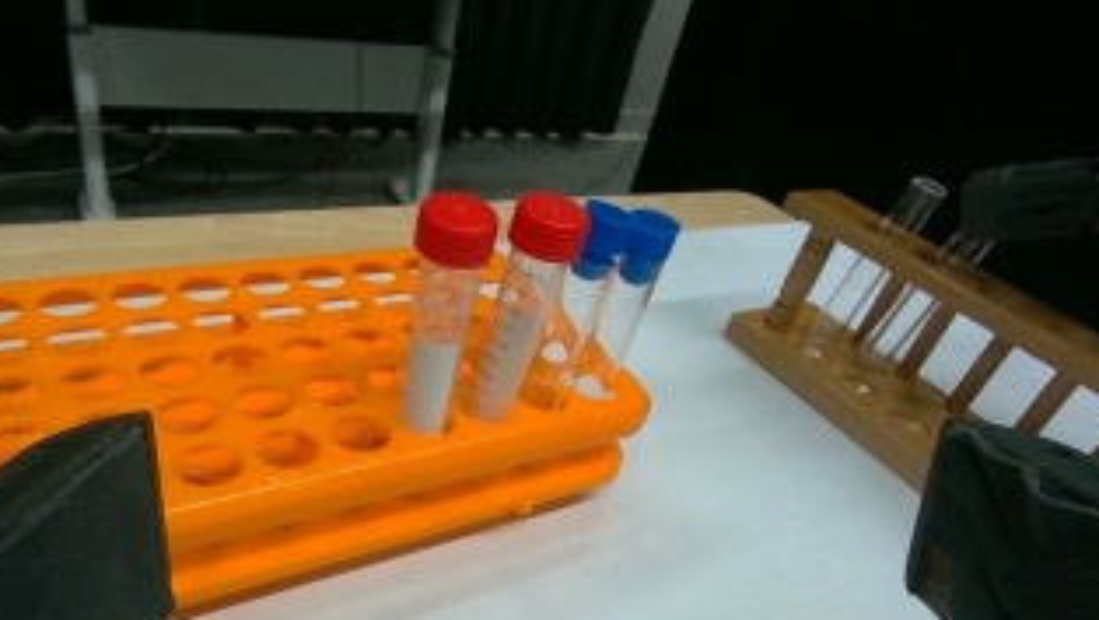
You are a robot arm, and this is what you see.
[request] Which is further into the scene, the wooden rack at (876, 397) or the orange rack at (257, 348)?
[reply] wooden rack
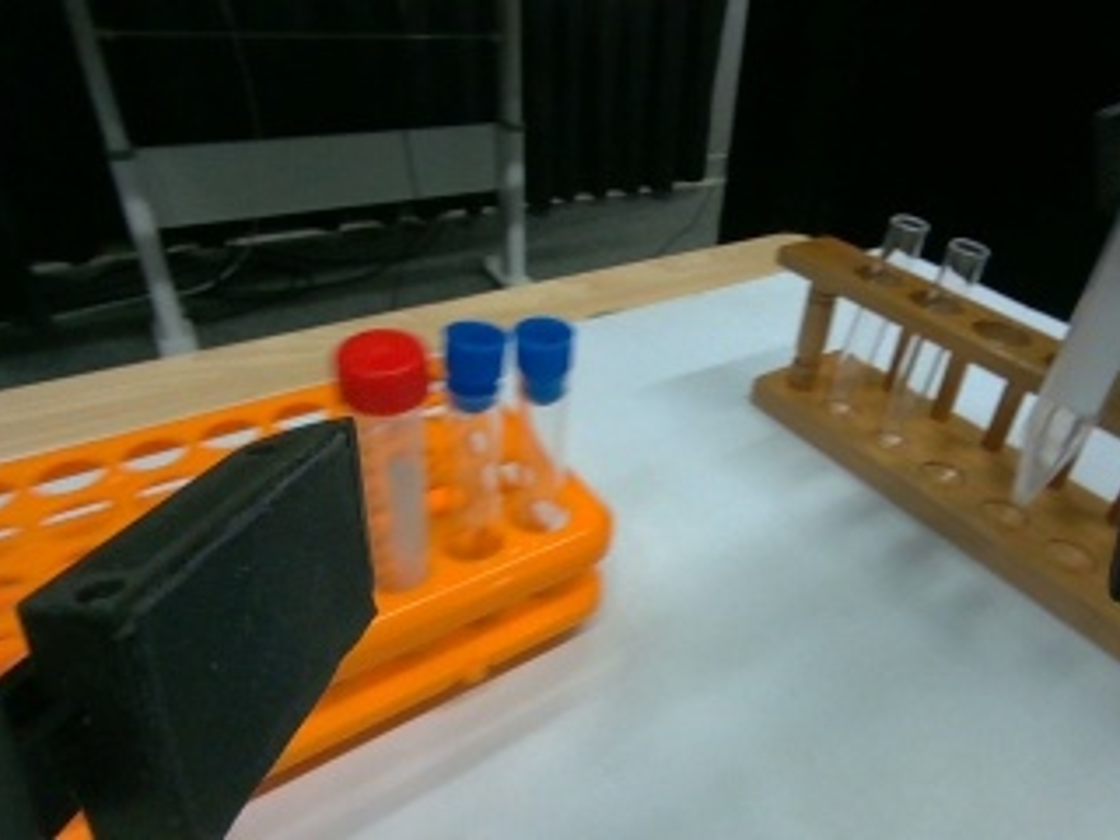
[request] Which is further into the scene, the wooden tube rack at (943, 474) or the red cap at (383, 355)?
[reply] wooden tube rack
